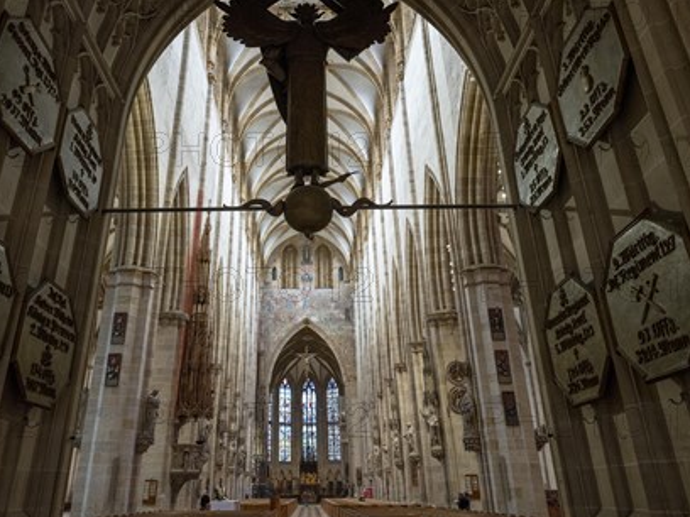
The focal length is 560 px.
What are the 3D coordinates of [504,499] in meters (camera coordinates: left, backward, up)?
(-3.34, -12.25, -5.08)

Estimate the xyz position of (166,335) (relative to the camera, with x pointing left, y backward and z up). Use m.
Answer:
(4.89, -15.05, -2.10)

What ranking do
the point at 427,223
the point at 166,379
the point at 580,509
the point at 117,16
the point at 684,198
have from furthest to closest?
1. the point at 427,223
2. the point at 166,379
3. the point at 117,16
4. the point at 580,509
5. the point at 684,198

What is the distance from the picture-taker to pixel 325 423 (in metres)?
49.5

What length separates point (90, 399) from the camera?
40.0ft

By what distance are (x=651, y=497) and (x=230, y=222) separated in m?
24.6

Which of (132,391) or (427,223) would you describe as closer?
(132,391)

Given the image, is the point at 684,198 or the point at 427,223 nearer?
the point at 684,198

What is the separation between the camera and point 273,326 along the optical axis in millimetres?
39353

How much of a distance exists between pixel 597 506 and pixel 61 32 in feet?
19.7

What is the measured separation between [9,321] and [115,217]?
11.0m

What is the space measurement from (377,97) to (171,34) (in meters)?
19.2

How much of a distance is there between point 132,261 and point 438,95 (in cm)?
901

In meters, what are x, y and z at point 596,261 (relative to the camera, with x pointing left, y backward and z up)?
(-1.87, -4.32, -0.01)

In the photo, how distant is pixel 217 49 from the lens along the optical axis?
804 inches

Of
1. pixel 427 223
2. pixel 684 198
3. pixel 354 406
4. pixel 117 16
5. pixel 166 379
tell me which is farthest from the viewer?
pixel 354 406

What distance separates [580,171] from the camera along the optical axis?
453 centimetres

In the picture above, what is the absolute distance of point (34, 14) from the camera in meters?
4.41

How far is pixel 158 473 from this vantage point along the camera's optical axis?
14.1 meters

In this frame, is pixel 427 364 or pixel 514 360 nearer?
pixel 514 360

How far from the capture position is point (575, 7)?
15.3 feet

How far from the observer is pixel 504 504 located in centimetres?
1222

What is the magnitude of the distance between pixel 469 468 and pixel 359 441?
2538cm
